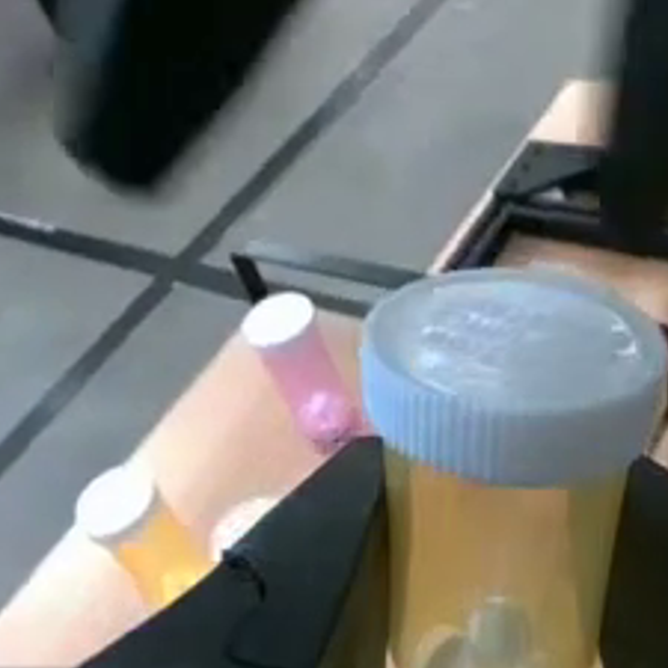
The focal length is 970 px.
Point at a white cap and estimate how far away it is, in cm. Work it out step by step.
Location: (512, 357)
Opposite edges: (363, 378), (666, 378)
Size in pixels = 666 - 363 = 303 px
Real size ≈ 2.7 cm
Depth = focal length × real size / size in pixels = 970 × 2.7 / 303 = 8.6 cm
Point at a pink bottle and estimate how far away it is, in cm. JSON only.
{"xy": [280, 336], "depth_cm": 34.1}
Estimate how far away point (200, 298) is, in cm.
216.4
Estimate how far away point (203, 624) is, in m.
0.064
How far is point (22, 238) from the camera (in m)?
2.542
